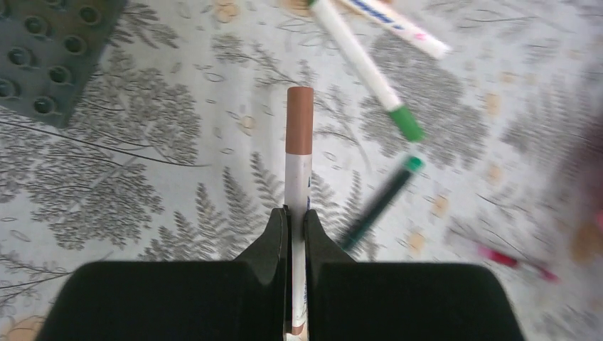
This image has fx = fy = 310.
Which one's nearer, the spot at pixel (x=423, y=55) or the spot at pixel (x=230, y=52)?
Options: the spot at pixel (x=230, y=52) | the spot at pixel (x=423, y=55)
the spot at pixel (x=230, y=52)
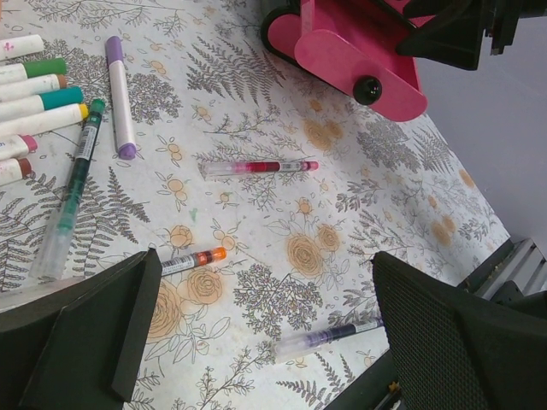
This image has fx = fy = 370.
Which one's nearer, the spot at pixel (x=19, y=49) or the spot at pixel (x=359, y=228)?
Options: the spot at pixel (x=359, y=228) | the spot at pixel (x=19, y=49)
the spot at pixel (x=19, y=49)
